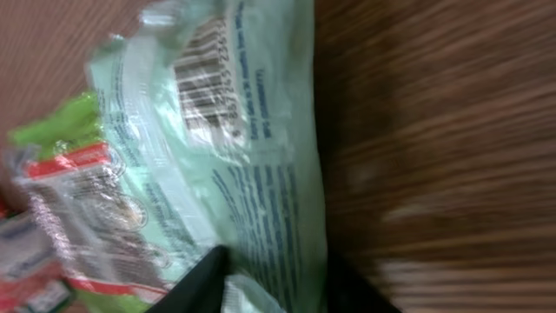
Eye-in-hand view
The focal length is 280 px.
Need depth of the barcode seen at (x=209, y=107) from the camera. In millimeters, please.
about 66 millimeters
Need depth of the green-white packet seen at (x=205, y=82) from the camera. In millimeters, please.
about 65 millimeters
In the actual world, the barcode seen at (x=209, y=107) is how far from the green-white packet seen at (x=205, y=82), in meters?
about 0.006 meters
